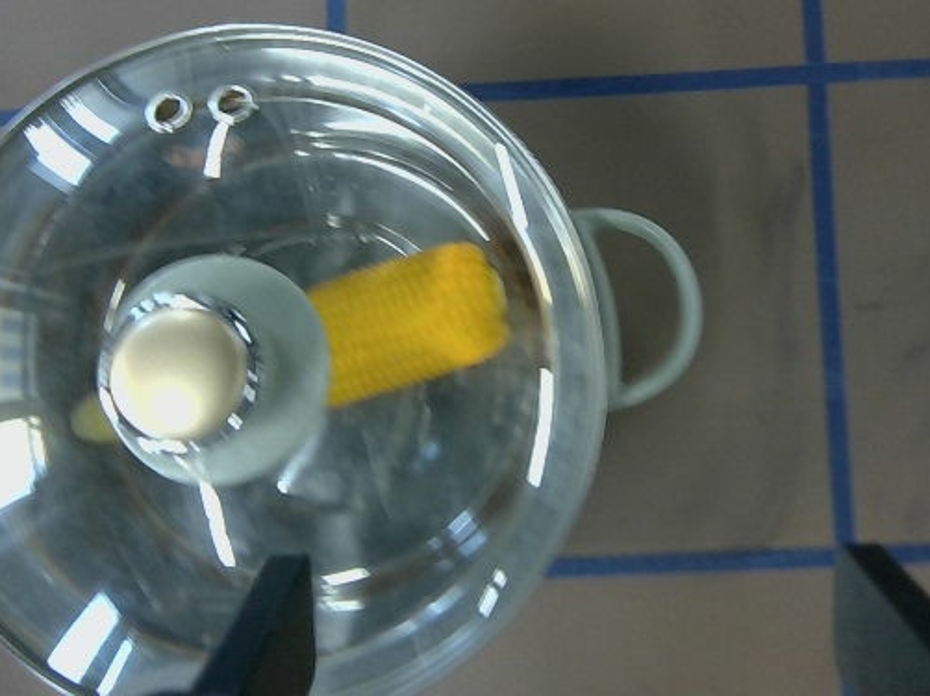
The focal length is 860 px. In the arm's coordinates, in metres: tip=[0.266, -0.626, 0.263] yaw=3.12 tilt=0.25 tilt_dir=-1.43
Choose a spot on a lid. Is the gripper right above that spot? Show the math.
Lid: pixel (306, 154)
Going straight down, the gripper lands at: (557, 484)
Gap right in the image ≈ -0.100 m
Gap up in the image ≈ 0.129 m
Image right, in the arm's axes = (cos(yaw), sin(yaw)) = (cos(3.12), sin(3.12)) = (-1.000, 0.022)
Image up, in the arm's axes = (-sin(yaw), cos(yaw)) = (-0.022, -1.000)
Move = gap right × image right + gap up × image up = -0.100 × (-1.000, 0.022) + 0.129 × (-0.022, -1.000) = (0.097, -0.131) m
Goal = tip + move = (0.266, -0.626) + (0.097, -0.131) = (0.363, -0.757) m
Distance to move = √(0.097² + (-0.131)²) = 0.163 m
Lined up (within 0.02 m)? 0.163 ≥ 0.02, so no
